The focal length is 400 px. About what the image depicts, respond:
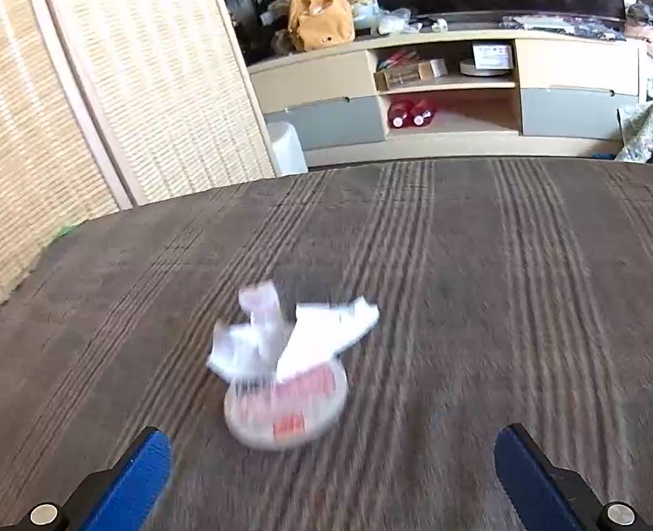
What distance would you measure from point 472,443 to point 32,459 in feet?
1.000

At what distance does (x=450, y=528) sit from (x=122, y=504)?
133 mm

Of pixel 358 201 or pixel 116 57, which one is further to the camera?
pixel 116 57

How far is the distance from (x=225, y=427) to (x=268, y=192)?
31.3cm

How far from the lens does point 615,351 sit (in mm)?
185

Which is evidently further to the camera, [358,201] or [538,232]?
[358,201]

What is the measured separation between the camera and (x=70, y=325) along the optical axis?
35.4cm

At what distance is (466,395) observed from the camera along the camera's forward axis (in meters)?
0.192

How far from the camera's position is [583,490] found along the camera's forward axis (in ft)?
0.212

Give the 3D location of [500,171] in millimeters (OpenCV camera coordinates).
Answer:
(181, -103, 387)

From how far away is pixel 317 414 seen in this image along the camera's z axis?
191mm

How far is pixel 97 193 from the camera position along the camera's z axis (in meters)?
0.691

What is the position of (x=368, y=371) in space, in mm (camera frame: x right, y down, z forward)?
(24, 60, 222)

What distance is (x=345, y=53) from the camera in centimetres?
128.0

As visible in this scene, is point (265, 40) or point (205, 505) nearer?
point (205, 505)

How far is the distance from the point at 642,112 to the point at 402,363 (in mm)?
1450

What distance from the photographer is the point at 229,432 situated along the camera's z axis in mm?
208
